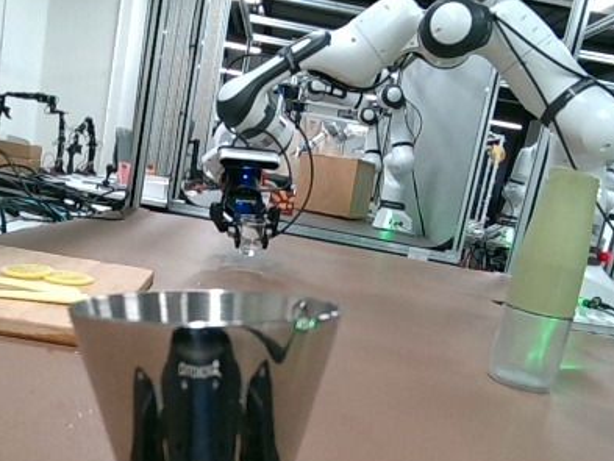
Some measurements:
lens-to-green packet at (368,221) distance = Not in view.
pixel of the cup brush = Not visible.
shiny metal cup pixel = (205,416)
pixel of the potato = Not in view.
